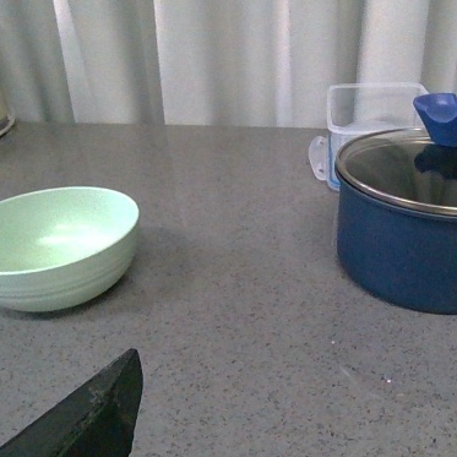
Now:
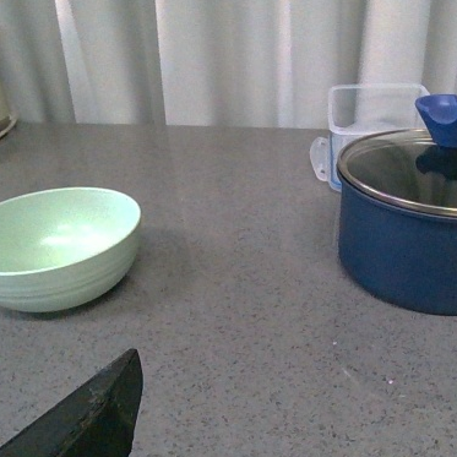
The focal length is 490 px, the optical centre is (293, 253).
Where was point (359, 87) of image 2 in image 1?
[358, 86]
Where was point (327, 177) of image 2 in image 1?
[326, 176]
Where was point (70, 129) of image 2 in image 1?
[69, 128]
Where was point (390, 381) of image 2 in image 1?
[388, 380]
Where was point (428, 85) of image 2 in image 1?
[426, 84]
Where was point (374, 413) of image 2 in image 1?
[372, 412]
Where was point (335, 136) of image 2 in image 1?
[333, 135]
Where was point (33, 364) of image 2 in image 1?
[31, 363]
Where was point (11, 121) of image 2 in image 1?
[10, 121]
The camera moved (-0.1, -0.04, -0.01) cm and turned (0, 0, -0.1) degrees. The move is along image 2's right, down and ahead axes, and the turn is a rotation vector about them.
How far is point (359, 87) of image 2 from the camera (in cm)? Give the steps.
In image 1: (358, 86)
Lens distortion: small
Without the rotation = (358, 86) rotated by (0, 0, 0.1) degrees = (358, 86)
Disparity in x = 358 - 359 = -1 px, too small to triangulate
Depth by eye ≈ 71.0 cm
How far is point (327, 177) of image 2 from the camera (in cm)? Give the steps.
In image 1: (326, 176)
Lens distortion: small
Without the rotation = (326, 176) rotated by (0, 0, 0.1) degrees = (326, 176)
Disparity in x = 326 - 327 = -1 px, too small to triangulate
Depth by eye ≈ 58.4 cm
